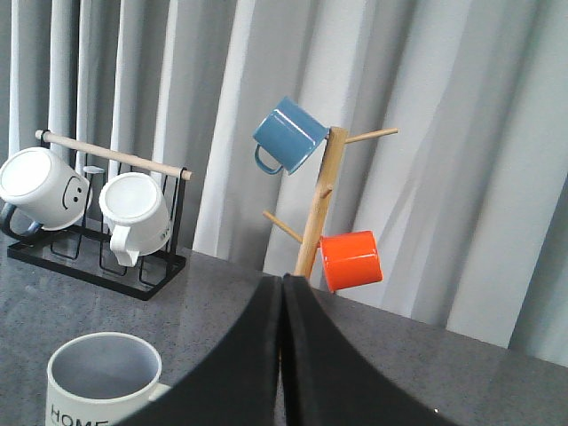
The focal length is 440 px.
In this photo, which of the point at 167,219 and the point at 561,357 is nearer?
the point at 167,219

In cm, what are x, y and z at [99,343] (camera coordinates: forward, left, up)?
(37.6, 15.4, -12.0)

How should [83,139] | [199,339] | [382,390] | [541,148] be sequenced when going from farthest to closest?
[83,139] > [541,148] > [199,339] > [382,390]

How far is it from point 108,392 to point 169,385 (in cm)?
9.0

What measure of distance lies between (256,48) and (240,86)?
6.2cm

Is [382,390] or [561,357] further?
[561,357]

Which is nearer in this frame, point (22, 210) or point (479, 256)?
point (22, 210)

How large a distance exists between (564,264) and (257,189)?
18.90 inches

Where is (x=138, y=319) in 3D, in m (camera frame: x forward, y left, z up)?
(0.569, 0.185, -0.150)

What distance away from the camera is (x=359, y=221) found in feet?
2.324

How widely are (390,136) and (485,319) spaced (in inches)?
12.69

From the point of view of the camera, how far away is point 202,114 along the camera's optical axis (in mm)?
759

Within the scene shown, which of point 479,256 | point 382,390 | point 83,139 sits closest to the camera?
point 382,390

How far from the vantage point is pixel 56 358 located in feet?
1.114

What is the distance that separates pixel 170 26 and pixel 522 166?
22.11 inches

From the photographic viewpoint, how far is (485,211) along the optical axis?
65.4 centimetres

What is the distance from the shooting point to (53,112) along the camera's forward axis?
2.624ft

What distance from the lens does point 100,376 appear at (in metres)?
0.384

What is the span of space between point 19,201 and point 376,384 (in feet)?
2.031

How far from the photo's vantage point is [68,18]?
74.8 centimetres

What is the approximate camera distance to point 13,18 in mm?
761

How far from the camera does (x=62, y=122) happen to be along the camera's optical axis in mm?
802

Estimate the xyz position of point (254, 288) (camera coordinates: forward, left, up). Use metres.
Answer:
(0.709, 0.043, -0.140)
